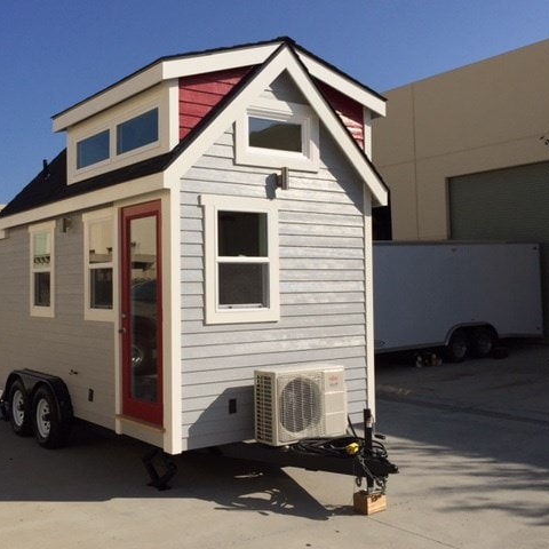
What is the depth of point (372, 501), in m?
5.559
